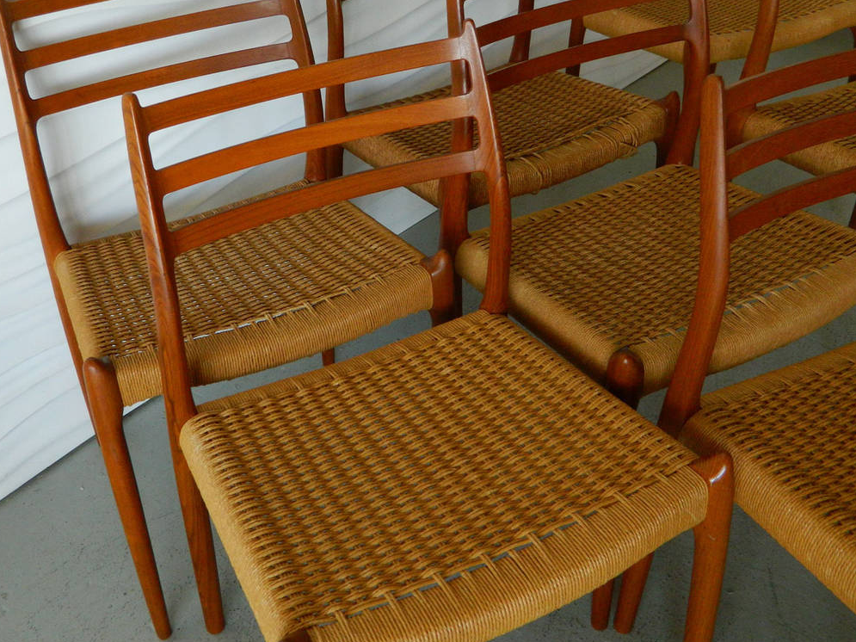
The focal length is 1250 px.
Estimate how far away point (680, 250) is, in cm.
162.6
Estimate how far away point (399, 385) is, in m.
1.44
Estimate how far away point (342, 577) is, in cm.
123.0
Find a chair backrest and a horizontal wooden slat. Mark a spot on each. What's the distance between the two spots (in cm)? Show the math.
Chair backrest: at (317, 192), depth ~ 140.1 cm
Horizontal wooden slat: at (309, 141), depth ~ 136.3 cm
Difference in the image plane ~ 5.3 cm
Depth difference = 140.1 - 136.3 = 3.8 cm
Total distance = sqrt(difference in the image plane**2 + depth difference**2) = sqrt(5.3**2 + 3.8**2) = 6.5 cm
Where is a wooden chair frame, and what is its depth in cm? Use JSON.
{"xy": [114, 87], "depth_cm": 167.4}
